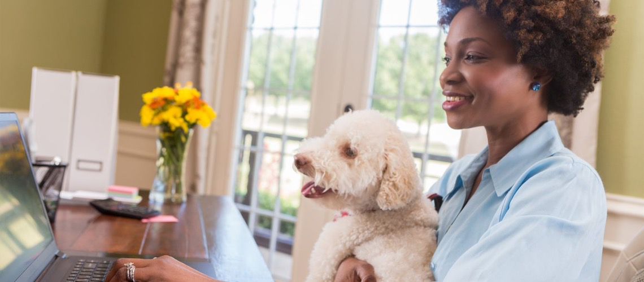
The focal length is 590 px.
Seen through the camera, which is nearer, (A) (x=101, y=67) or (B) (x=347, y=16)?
(B) (x=347, y=16)

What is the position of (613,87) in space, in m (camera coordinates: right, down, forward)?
(1.22, -0.22, 2.47)

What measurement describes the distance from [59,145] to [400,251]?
1.35 m

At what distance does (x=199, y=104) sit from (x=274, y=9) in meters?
1.70

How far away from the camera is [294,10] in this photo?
3.63 m

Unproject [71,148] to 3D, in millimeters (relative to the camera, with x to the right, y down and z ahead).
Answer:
(-871, 25, 2051)

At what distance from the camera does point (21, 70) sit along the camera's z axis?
365 cm

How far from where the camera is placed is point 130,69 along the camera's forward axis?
427 cm

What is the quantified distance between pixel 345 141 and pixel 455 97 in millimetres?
276

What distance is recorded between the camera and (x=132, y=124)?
13.8ft

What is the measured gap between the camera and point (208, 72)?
12.2ft

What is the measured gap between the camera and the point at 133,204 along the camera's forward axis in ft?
6.68

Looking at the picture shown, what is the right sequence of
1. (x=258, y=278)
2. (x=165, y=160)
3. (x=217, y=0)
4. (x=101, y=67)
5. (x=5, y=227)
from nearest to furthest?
1. (x=5, y=227)
2. (x=258, y=278)
3. (x=165, y=160)
4. (x=217, y=0)
5. (x=101, y=67)

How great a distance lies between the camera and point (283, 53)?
371 cm

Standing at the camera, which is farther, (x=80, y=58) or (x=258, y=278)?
(x=80, y=58)

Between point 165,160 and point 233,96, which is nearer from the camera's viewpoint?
point 165,160

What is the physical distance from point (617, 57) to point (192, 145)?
96.1 inches

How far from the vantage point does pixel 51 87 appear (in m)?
2.01

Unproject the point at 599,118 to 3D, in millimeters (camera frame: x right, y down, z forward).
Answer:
(1178, -97, 2502)

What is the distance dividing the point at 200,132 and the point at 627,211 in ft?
7.84

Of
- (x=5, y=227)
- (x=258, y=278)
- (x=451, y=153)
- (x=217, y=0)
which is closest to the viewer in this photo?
(x=5, y=227)

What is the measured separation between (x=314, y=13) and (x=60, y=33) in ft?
5.72

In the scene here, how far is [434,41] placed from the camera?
3146mm
